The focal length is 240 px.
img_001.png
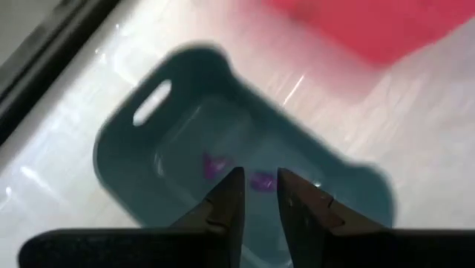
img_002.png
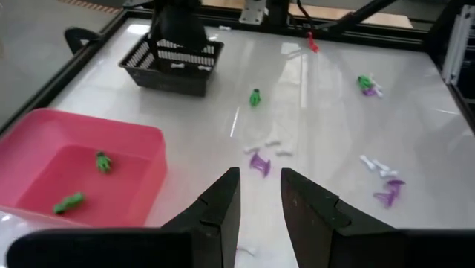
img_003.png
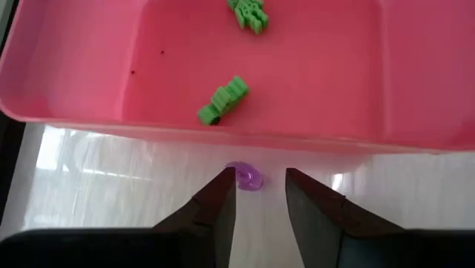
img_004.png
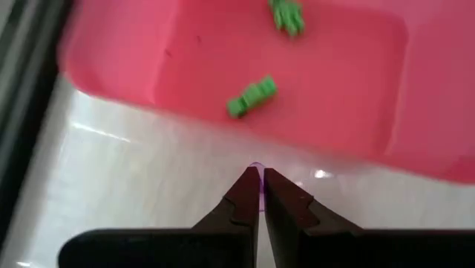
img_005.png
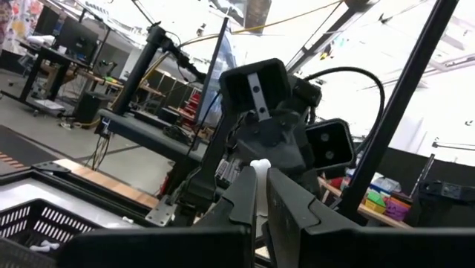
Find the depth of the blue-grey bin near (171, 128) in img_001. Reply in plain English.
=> About 7.4 inches.
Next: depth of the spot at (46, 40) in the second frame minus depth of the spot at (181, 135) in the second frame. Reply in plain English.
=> About 63.7 inches further away.
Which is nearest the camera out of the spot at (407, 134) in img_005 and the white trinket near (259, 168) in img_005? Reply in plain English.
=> The white trinket near (259, 168) in img_005, by the look of it.
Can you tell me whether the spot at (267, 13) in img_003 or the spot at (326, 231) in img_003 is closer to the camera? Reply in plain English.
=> Pretty sure it's the spot at (326, 231) in img_003.
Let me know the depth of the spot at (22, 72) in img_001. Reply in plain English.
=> Approximately 7.9 inches.
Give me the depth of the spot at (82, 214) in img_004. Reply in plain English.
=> Roughly 6.3 inches from the viewpoint.
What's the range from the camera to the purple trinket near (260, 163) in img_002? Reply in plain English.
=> Around 13.7 inches.
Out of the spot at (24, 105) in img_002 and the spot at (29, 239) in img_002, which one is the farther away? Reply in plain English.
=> The spot at (24, 105) in img_002 is further away.
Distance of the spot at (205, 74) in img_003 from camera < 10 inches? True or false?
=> true
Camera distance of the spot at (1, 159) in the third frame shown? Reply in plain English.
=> About 6.1 inches.
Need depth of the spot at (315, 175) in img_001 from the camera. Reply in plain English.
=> About 7.0 inches from the camera.
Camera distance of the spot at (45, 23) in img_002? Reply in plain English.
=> I'd say 84.8 inches.
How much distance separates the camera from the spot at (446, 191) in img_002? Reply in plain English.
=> It's 13.0 inches away.
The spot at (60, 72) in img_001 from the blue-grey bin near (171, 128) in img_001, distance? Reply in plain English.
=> About 4.8 inches apart.
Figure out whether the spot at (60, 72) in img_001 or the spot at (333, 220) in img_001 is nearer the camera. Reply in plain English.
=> The spot at (333, 220) in img_001 is closer.
